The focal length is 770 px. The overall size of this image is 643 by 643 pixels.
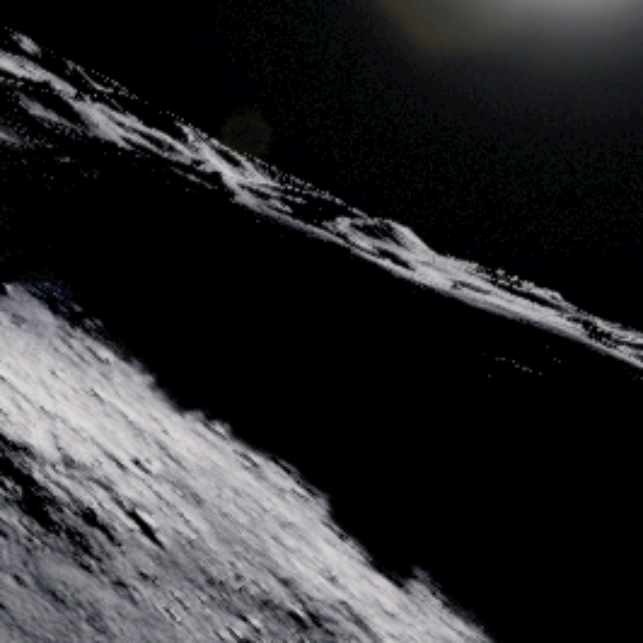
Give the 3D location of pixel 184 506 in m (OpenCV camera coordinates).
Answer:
(-4.00, 5.14, 22.47)

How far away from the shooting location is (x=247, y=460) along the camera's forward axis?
29133 mm

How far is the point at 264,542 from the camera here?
2338cm

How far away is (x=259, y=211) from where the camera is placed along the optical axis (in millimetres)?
62414

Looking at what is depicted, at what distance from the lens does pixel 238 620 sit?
18.7 metres

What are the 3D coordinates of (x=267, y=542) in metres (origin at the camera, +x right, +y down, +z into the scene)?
(-1.78, 6.21, 23.48)

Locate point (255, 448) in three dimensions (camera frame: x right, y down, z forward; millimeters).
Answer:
(-2771, 4728, 30715)

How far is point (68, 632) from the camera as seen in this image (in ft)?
48.9

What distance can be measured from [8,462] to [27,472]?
0.55 m

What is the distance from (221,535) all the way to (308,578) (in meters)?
2.67

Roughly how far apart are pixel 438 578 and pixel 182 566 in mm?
11765

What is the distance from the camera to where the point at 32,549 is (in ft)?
53.8

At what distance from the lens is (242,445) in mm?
30264

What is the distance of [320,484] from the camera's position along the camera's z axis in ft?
101

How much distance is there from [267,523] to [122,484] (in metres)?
5.25

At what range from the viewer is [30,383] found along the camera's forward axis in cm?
2471
